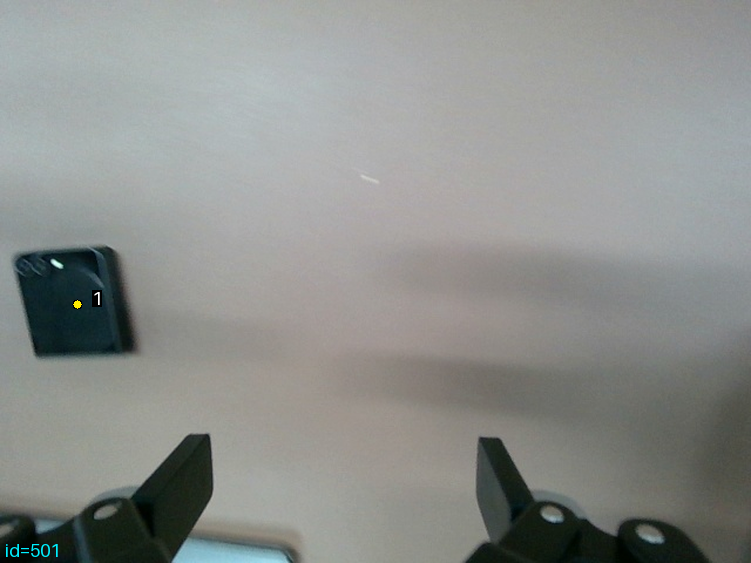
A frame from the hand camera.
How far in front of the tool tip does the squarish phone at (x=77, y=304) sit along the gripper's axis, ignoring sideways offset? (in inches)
7.1 inches
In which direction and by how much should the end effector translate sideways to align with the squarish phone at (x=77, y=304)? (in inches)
left by 8.4 inches
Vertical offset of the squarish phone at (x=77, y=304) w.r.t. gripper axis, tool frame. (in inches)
up by 0.9 inches
